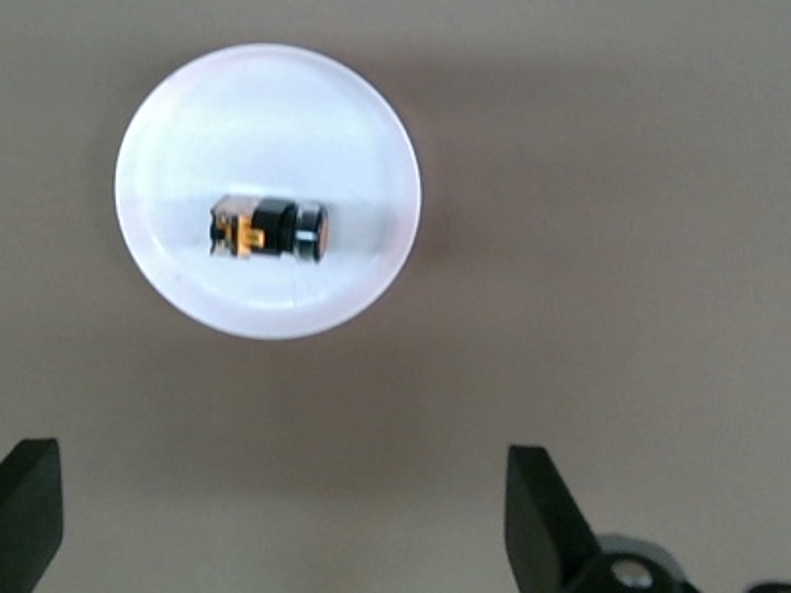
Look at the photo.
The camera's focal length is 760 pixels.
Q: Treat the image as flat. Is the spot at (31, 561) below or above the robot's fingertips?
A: Below
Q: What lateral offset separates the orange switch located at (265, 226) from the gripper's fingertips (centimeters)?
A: 3.0 centimeters left
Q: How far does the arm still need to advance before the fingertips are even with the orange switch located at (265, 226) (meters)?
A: Around 0.284 meters
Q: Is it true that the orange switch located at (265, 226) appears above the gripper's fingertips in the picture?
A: Yes
